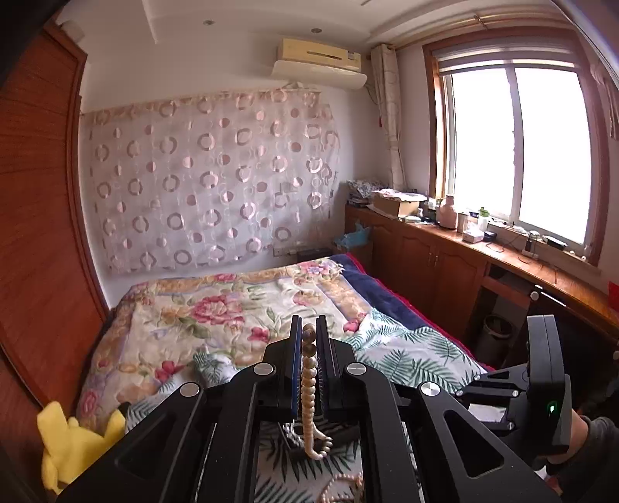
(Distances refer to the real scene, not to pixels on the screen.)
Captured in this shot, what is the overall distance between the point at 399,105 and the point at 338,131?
0.651 meters

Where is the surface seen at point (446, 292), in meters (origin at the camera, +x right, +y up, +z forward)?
(0.909, -0.193, 1.380)

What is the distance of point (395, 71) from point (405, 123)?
0.560 meters

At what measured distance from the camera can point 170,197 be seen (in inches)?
65.30

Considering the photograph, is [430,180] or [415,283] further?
[430,180]

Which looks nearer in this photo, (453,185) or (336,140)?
(453,185)

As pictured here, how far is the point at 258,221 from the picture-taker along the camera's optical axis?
80.61 inches

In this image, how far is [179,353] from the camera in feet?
2.548

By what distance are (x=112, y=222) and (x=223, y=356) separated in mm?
1714

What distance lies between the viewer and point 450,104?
1.428 m

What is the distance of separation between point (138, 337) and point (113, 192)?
142.7 cm

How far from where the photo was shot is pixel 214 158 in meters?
1.698

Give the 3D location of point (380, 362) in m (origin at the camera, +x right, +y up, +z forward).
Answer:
(0.143, -0.196, 0.430)

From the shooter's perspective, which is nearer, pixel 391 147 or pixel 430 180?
pixel 430 180

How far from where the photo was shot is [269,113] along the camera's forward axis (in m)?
1.716

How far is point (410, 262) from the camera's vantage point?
165.7 centimetres

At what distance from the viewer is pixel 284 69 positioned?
147.4 cm
